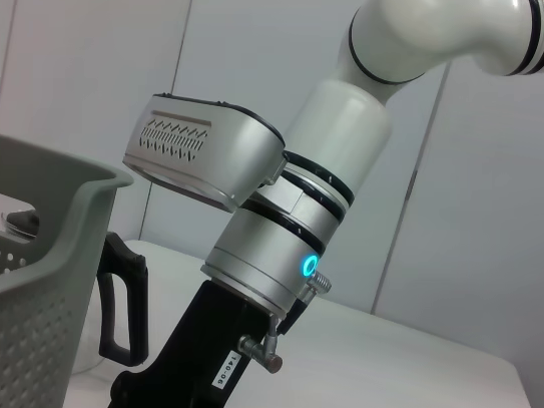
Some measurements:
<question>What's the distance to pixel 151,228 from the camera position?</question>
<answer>0.994 meters</answer>
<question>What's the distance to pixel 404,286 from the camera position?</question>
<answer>0.895 meters</answer>
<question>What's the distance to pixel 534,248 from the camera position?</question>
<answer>0.850 meters</answer>
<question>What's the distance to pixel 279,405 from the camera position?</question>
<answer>0.548 meters</answer>
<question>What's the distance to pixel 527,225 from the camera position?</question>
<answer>0.850 meters</answer>
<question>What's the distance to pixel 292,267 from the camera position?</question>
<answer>0.346 meters</answer>
